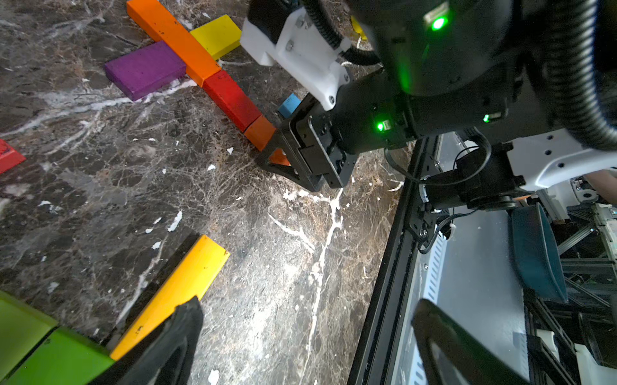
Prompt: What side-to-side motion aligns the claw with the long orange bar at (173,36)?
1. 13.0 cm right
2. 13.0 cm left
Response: 2

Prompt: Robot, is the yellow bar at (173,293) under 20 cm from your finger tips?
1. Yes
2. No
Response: 1

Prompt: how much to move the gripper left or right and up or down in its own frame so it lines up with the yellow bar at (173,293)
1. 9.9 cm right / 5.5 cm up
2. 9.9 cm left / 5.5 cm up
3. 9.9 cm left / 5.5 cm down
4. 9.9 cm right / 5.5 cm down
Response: 3

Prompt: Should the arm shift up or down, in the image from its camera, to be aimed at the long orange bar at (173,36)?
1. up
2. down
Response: 1

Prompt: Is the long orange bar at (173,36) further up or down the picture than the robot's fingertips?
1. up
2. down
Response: 1

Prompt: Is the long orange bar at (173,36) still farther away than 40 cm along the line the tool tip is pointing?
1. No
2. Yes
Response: 1

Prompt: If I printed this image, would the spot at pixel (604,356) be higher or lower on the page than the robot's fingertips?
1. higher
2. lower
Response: 2

